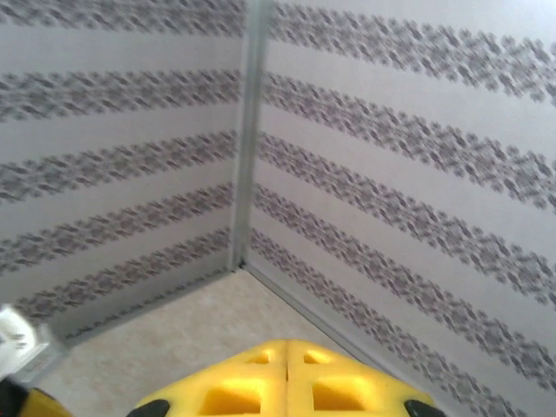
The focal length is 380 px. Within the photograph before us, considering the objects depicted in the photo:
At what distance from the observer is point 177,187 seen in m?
0.84

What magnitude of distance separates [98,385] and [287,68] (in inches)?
28.15

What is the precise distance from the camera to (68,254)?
72.6cm

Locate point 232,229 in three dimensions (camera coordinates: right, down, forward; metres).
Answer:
(-0.122, 0.058, 1.021)

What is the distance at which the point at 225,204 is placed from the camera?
96.7 cm

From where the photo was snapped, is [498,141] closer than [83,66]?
Yes

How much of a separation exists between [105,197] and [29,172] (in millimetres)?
139

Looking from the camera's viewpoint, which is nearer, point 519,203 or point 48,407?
point 48,407

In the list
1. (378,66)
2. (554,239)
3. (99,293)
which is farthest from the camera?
(99,293)

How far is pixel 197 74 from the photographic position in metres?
0.75

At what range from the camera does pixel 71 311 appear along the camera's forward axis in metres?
0.78

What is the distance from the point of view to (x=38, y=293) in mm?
716

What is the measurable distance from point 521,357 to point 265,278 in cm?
60.0

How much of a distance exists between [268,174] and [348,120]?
0.893ft

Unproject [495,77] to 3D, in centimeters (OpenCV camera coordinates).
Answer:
(30.8, -18.5, 52.3)

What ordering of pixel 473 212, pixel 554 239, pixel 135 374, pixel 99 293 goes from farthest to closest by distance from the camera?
pixel 99 293 > pixel 135 374 > pixel 473 212 > pixel 554 239

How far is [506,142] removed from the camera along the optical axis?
0.53 metres

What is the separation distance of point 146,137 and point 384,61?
0.46 meters

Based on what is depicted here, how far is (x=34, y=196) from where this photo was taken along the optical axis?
0.64 meters

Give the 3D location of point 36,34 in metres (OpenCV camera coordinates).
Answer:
(-0.349, -0.251, 0.549)

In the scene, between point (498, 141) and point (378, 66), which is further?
point (378, 66)

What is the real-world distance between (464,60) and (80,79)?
1.961 feet

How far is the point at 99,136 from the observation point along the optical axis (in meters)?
0.67
